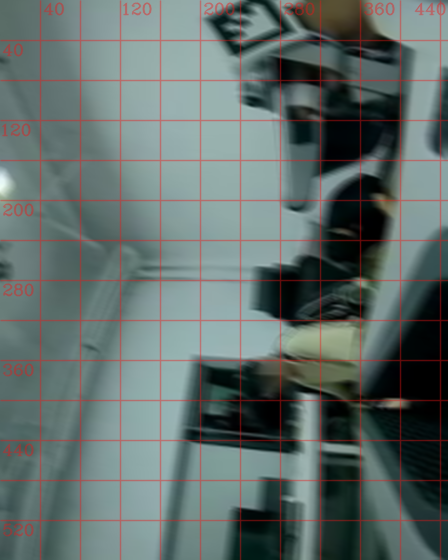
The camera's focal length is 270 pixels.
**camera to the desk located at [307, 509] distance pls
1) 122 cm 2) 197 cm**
1

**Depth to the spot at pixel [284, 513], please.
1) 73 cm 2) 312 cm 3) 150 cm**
3

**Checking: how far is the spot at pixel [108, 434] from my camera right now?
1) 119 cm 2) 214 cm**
2

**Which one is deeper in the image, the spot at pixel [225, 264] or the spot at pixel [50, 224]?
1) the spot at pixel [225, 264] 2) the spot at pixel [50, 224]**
1

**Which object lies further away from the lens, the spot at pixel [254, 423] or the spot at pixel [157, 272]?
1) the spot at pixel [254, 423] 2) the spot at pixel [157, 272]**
2

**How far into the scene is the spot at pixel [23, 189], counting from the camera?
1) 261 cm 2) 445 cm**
1

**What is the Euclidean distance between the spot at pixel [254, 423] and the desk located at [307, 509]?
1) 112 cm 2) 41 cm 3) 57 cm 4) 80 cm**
4

